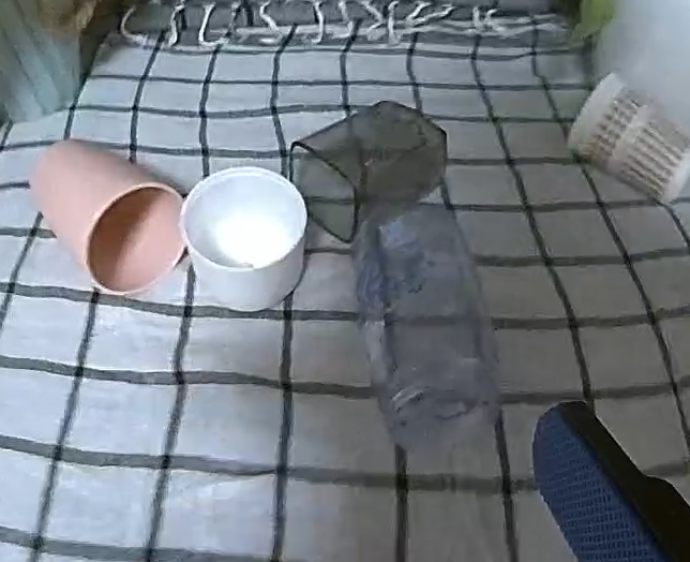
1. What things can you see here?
There is a pink cup, a white cup, a dark translucent cup, a clear plastic container, a patterned white cup and a dark blue gripper finger on a checked cloth.
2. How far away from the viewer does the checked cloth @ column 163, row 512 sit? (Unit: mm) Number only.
301
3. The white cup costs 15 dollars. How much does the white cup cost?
The white cup costs 15 dollars.
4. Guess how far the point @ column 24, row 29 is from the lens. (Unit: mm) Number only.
437
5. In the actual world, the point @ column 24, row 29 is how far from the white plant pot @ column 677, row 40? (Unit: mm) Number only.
499
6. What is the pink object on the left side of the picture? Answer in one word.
Cup
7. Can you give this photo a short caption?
An assortment of cups and containers rests on a black-and-white checked cloth.
